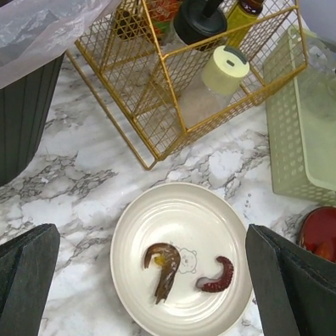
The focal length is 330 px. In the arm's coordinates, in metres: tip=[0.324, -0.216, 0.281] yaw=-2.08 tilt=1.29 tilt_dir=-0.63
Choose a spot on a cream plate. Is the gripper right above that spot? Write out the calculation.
Cream plate: pixel (181, 259)
Where the gripper would land: (71, 291)
Error right in the picture ≈ 0.133 m
Error up in the picture ≈ 0.045 m
Picture right, in the arm's axes = (cos(yaw), sin(yaw)) = (cos(-2.08), sin(-2.08)) = (-0.487, -0.873)
Picture up, in the arm's axes = (-sin(yaw), cos(yaw)) = (0.873, -0.487)
Move = error right * picture right + error up * picture up = 0.133 * (-0.487, -0.873) + 0.045 * (0.873, -0.487) = (-0.025, -0.138) m
New position = tip + move = (0.324, -0.216) + (-0.025, -0.138) = (0.299, -0.354) m
Length of the move = sqrt((-0.025)^2 + (-0.138)^2) = 0.140 m
Lined up (within 0.02 m)? 0.140 >= 0.02, so no
